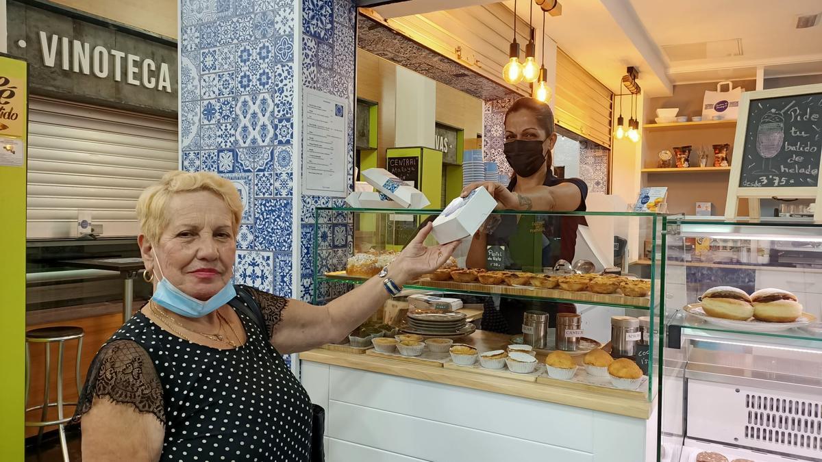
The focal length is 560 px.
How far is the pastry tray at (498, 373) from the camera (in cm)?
196.1
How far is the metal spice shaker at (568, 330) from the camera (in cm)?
206.1
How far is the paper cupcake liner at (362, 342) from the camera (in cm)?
234.6
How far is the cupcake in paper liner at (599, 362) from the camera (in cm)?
185.2
